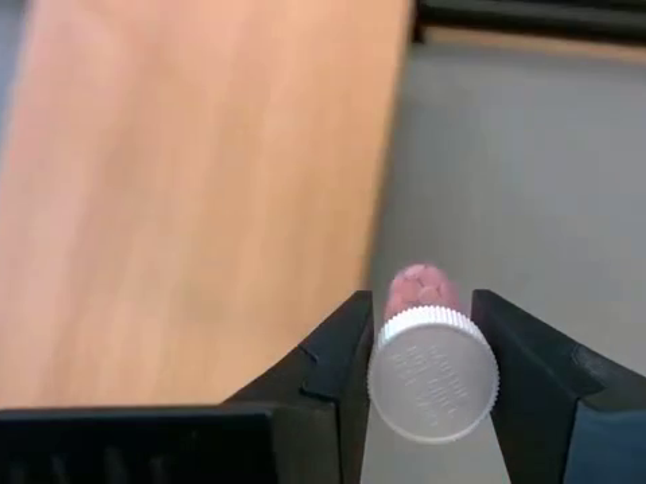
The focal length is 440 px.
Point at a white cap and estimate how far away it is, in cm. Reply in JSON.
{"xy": [464, 352], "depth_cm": 8.5}
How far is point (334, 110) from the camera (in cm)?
19.5
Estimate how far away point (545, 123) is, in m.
0.23
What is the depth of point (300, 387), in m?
0.06
